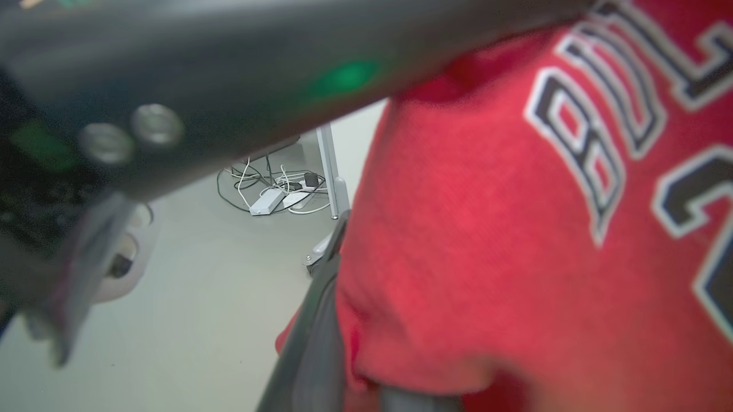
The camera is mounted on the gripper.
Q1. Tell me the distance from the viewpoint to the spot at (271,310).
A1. 29.2 inches, roughly.

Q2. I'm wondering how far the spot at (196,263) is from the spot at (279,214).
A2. Looks like 14.1 inches.

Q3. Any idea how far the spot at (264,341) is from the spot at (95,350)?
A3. 18.0 inches

